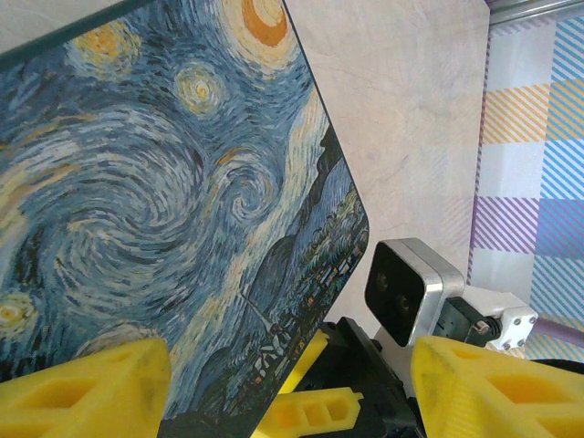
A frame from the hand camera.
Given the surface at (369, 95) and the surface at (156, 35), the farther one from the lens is the surface at (369, 95).
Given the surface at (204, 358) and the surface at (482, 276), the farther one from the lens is the surface at (482, 276).
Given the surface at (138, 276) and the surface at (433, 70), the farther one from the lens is the surface at (433, 70).
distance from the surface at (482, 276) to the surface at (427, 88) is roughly 36.9 centimetres
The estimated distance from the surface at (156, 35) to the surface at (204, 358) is 8.6 centimetres.
